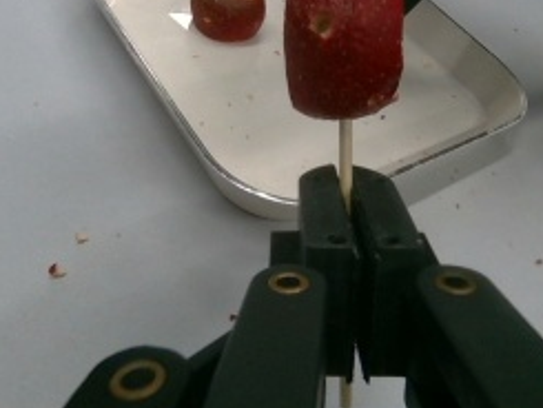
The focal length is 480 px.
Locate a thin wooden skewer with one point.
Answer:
(346, 151)

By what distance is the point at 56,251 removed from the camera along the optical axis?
0.415 feet

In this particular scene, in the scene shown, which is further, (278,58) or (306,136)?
(278,58)

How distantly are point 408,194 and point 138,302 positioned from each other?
9.9 centimetres

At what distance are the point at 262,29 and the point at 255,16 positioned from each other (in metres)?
0.016

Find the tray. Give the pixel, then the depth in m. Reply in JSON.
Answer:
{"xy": [264, 103], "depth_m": 0.176}

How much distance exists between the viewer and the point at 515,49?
0.260 m

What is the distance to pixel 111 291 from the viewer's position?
0.406ft

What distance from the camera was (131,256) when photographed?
131 millimetres

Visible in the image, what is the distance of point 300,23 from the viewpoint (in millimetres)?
75

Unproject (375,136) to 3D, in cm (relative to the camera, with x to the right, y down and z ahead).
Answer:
(4.0, -2.6, 18.0)

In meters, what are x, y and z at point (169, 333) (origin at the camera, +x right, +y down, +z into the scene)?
(-0.025, 0.032, 0.121)

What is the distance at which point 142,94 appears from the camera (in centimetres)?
16.8

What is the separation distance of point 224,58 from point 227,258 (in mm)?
87

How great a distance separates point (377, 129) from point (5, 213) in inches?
5.02

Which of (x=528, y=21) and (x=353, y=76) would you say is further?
(x=528, y=21)

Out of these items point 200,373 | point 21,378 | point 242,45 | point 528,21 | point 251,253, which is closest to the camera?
point 200,373

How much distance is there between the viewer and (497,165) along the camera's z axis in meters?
0.193

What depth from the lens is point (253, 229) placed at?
14.5cm
